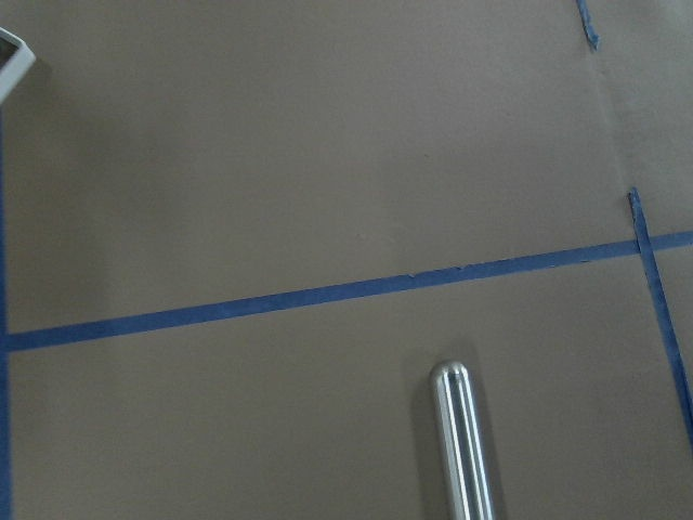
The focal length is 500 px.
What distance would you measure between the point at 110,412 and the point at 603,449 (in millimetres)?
290

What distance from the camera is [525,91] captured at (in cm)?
34.8

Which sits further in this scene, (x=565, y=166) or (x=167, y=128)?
(x=565, y=166)

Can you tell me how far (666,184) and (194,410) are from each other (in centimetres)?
34.4

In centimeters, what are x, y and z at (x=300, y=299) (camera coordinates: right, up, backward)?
(-2.8, -2.2, -29.9)

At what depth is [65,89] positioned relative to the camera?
0.988ft

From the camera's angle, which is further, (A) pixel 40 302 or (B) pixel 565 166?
(B) pixel 565 166

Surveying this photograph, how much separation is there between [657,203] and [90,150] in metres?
0.370

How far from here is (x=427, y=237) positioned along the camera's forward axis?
31.8 centimetres

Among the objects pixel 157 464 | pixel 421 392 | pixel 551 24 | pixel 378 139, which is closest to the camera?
pixel 157 464

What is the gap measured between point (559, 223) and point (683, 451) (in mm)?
163

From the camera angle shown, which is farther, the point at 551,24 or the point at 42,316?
the point at 551,24

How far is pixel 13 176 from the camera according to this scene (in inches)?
11.33

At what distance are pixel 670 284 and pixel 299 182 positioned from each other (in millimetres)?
256

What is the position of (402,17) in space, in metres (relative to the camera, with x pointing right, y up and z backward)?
(0.038, 0.168, -0.345)

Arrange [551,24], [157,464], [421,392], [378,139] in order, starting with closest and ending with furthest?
[157,464], [421,392], [378,139], [551,24]

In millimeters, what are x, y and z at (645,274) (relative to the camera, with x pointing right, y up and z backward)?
(200, -8, -336)

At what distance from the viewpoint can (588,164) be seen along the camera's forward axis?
34.5cm

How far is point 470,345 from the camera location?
0.309m

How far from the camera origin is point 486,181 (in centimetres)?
33.1

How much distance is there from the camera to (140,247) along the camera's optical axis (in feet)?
0.954

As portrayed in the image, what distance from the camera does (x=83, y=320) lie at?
279 mm

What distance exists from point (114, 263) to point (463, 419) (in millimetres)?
218
